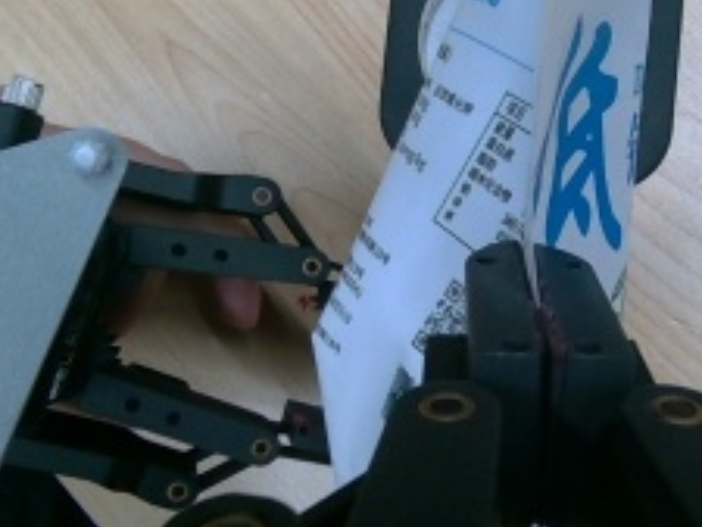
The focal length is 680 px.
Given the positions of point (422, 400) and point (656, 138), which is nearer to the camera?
point (422, 400)

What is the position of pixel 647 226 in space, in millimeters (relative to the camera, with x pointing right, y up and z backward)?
(108, 14, -234)

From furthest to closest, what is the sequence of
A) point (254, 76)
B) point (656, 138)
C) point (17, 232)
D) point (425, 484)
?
point (254, 76) > point (656, 138) > point (17, 232) > point (425, 484)

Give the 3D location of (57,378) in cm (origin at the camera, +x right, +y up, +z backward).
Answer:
(-6.5, -2.6, -16.5)

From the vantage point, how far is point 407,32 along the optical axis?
171 mm

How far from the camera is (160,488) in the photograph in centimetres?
17.8

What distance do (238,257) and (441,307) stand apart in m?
0.067

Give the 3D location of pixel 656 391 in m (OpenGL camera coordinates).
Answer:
(0.034, -0.014, -0.072)

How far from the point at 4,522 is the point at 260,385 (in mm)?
130

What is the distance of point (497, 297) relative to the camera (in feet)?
0.298

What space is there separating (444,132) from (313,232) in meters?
0.133

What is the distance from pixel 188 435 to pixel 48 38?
0.602ft

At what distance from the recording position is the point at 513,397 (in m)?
0.078

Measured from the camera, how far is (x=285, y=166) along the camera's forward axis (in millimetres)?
263

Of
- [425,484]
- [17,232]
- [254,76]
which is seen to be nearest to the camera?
[425,484]

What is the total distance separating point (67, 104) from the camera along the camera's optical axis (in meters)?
0.282

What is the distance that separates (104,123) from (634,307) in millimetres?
211

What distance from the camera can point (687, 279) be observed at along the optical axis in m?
0.230

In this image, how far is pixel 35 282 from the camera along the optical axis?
12.2 centimetres

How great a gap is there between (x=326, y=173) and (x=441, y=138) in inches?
5.17

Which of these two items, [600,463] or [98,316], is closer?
[600,463]

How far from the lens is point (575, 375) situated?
0.074m

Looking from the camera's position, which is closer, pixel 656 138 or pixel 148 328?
pixel 656 138
